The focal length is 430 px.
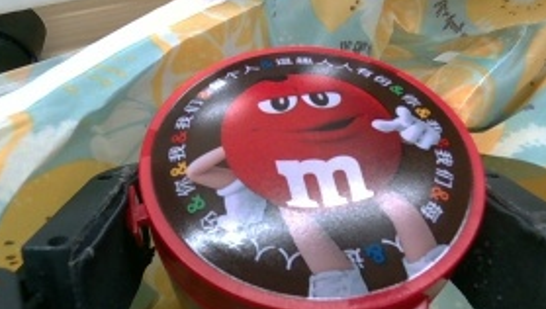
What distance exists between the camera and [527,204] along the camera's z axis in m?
0.076

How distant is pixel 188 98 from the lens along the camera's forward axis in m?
0.079

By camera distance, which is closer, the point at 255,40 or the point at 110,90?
the point at 110,90

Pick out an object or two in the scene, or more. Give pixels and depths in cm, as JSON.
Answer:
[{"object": "lemon-print bag", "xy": [531, 51], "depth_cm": 16.1}, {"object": "red-lidded candy tub", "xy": [314, 178], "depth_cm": 6.9}]

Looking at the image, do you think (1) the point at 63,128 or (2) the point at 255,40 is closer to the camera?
(1) the point at 63,128

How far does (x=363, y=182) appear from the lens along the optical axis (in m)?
0.069

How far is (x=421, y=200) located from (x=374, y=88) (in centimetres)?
2.5

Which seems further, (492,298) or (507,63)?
(507,63)

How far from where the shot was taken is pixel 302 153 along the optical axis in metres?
0.072

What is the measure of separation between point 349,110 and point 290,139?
1.3 cm

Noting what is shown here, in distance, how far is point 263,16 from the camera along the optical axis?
0.125 m

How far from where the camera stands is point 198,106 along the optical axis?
7.8 cm

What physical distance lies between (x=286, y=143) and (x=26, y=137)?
0.154 ft

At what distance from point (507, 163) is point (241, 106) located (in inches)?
3.82

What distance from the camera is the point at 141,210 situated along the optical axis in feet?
0.273

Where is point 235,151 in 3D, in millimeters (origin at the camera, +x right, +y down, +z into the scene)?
(-6, 0, 72)

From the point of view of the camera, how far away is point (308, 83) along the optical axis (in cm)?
8.2

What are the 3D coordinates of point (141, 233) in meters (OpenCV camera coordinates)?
(-0.027, 0.016, 0.085)
